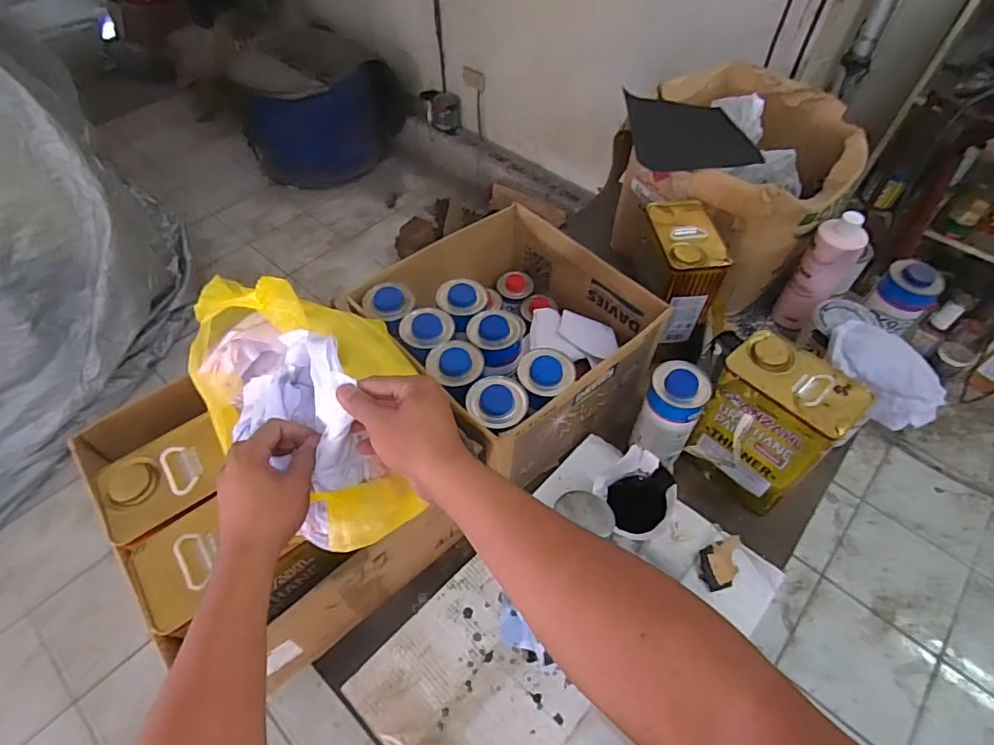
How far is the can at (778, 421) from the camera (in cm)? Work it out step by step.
Edges: (828, 362), (739, 499)
True size: about 24.3 cm
Size in pixels = sqrt((828 - 739)^2 + (499 - 362)^2) = 163 px
Focal length: about 530 px
Distance from the camera = focal length * true size / size in pixels = 530 * 24.3 / 163 = 79.0 cm
